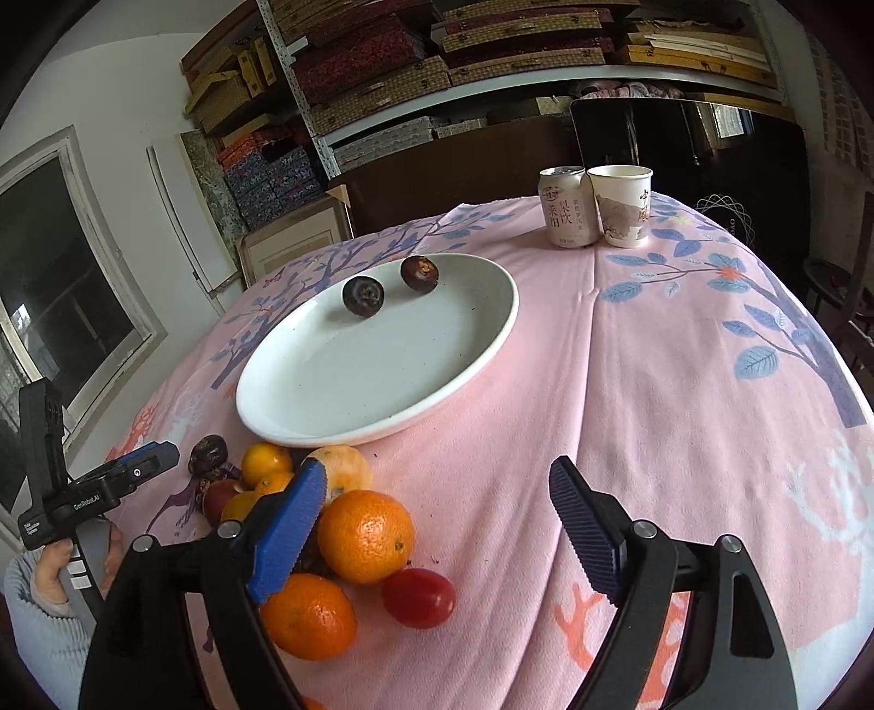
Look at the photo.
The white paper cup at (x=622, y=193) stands 78 mm high.
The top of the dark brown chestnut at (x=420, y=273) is 47 mm above the table.
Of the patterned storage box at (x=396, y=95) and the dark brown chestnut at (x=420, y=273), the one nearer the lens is the dark brown chestnut.
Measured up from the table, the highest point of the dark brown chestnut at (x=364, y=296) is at 52 mm.
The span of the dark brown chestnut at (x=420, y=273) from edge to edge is 43 mm.
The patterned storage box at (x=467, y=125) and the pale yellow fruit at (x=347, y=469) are 1205 mm apart.
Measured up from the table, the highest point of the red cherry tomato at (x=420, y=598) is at 25 mm.
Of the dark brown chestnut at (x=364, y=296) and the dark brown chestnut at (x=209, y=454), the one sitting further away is the dark brown chestnut at (x=364, y=296).
